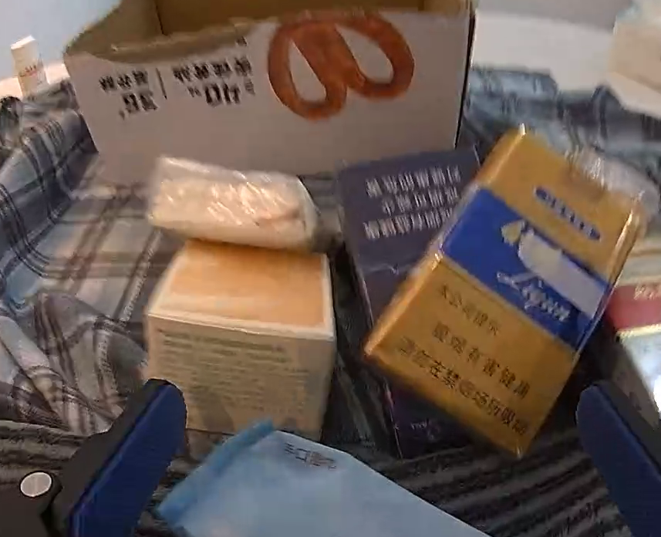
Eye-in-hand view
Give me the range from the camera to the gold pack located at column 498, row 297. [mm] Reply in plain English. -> Roughly 123 millimetres from the viewpoint.
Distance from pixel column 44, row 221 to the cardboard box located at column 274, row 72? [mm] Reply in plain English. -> About 159 millimetres apart.
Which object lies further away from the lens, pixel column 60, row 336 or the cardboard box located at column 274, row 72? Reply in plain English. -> Probably the cardboard box located at column 274, row 72.
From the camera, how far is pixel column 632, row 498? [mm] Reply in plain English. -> It's roughly 69 millimetres from the lens.
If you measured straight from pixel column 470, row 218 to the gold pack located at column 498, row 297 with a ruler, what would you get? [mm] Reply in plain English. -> It's about 24 millimetres.
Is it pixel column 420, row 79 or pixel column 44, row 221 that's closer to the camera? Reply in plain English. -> Pixel column 420, row 79 is closest.
